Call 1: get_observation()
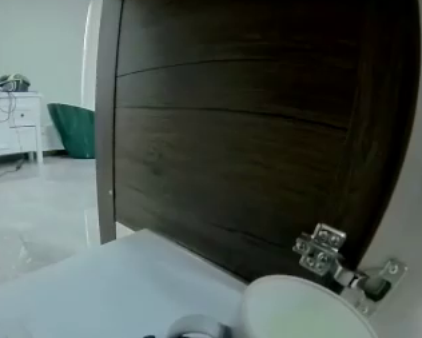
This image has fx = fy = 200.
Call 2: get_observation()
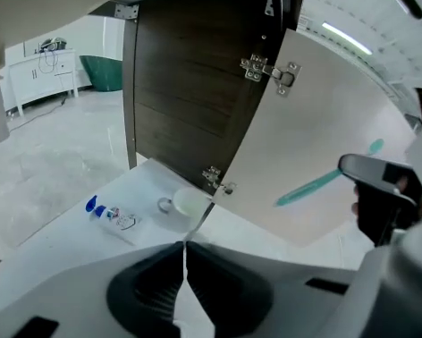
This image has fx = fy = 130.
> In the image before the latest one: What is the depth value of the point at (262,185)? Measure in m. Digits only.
0.225
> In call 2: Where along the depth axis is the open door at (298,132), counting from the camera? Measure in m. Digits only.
0.245
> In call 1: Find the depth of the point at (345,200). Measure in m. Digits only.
0.184
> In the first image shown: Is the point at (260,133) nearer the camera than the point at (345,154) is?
nope
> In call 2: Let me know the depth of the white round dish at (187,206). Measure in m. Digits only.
0.288
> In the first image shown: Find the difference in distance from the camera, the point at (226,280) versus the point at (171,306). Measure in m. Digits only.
0.065
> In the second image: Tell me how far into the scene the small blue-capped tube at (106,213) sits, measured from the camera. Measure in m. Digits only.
0.240
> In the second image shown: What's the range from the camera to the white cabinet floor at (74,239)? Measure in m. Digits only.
0.187
